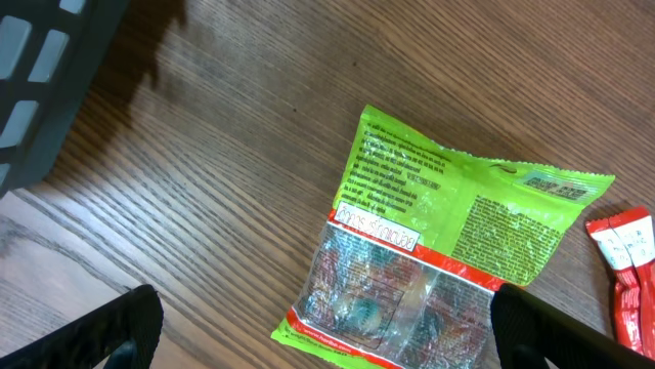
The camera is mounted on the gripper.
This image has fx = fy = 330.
1. Test item: indicate whether the packet located at (448, 219) is located left or right of the gripper.
A. right B. left
A
2. How much farther forward along the approach axis is the packet located at (448, 219) than the fingertips?
A. 9 centimetres B. 6 centimetres
A
